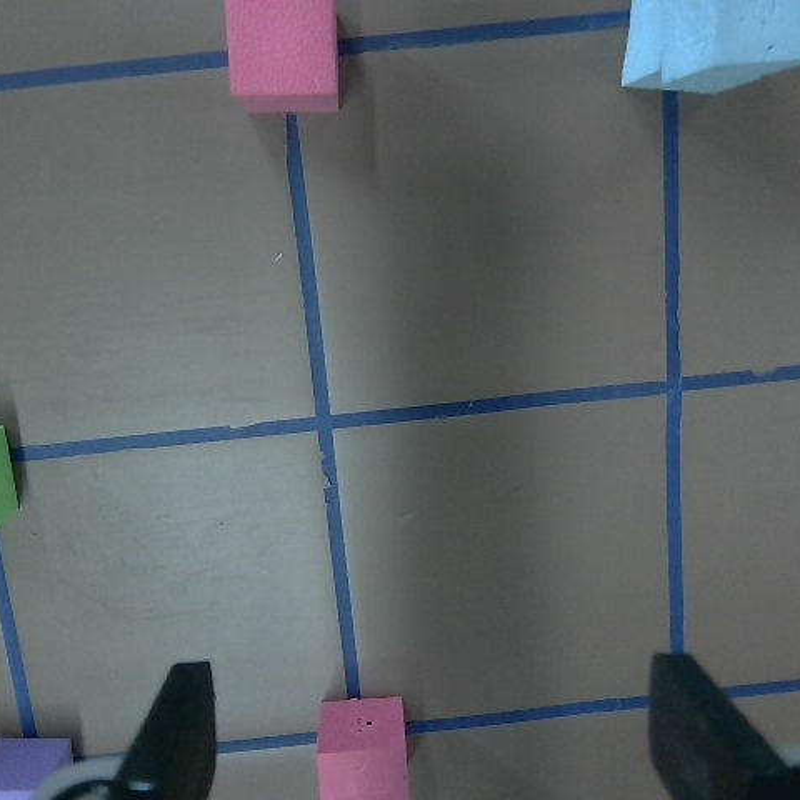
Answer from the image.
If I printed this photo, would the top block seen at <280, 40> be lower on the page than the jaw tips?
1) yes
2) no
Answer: 2
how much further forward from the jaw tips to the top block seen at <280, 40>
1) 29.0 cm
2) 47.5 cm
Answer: 1
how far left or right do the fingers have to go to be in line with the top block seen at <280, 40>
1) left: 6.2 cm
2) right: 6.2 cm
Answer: 1
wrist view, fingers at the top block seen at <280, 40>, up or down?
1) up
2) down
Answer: 1
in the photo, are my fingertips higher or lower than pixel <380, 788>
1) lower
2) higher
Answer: 2
